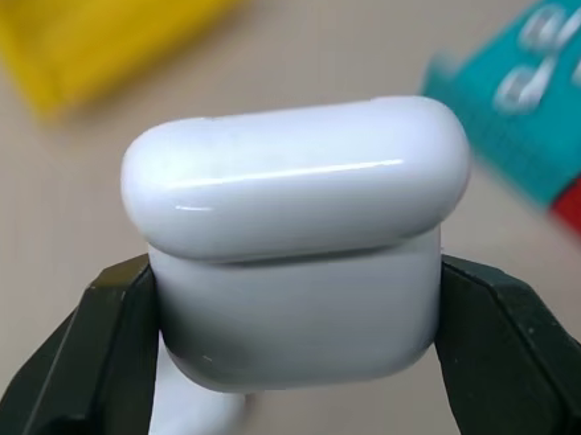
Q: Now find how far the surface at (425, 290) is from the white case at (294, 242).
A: 2.5cm
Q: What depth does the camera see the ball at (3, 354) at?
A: Not visible
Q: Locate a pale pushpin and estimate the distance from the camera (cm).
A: Not in the image
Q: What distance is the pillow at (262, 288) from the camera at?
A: Pillow not visible
